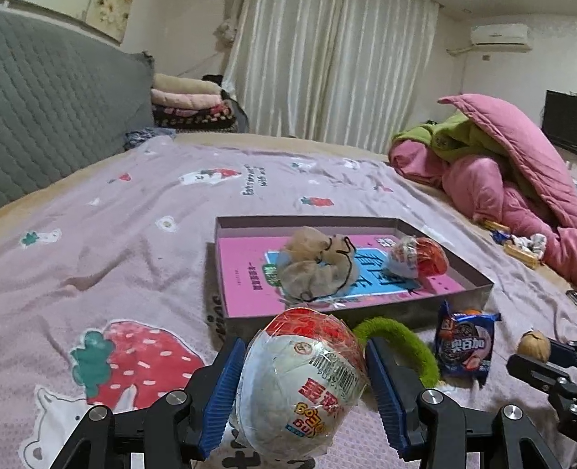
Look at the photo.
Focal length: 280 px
Which has the larger distance to the camera, point x=366, y=268 or point x=361, y=294? Tell me briefly.
Between point x=366, y=268 and point x=361, y=294, the more distant from the lens is point x=366, y=268.
Give me the direct distance from point x=227, y=263 to point x=361, y=294. (Unit: millimetres) Tell me briefly.
A string stretched from point x=227, y=263 to point x=361, y=294 would measure 156 mm.
Determine whether point x=477, y=169 is located at a distance greater than 280 mm from the camera. True or false?
True.
